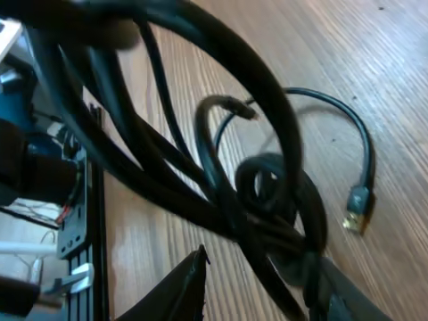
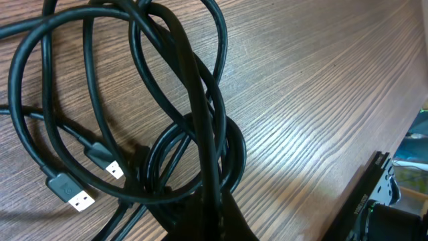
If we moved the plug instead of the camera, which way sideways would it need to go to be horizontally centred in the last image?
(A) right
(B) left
(A)
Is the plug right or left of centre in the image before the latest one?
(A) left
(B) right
(B)
